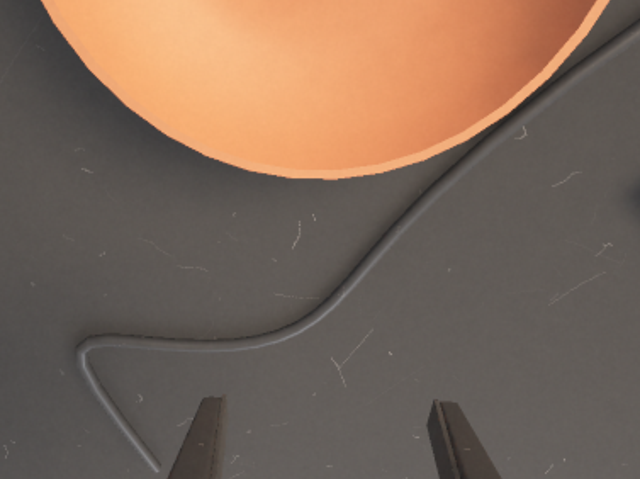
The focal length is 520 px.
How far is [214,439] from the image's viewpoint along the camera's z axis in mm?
95

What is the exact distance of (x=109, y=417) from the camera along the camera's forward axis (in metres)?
0.262

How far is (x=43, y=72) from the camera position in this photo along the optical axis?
0.167m

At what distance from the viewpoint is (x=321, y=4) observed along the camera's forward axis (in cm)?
15.7

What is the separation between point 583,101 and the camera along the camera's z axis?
0.602 feet

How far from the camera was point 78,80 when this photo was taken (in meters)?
0.170

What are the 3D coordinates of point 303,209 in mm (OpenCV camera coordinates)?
(-7, -12, 203)

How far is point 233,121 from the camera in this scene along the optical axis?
15.7 centimetres

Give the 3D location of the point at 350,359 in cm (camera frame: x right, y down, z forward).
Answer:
(1.4, 5.7, 25.2)

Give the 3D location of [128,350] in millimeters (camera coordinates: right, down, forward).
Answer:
(-91, 52, 243)

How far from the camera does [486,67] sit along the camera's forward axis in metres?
0.152

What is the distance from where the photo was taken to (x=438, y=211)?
0.206 m
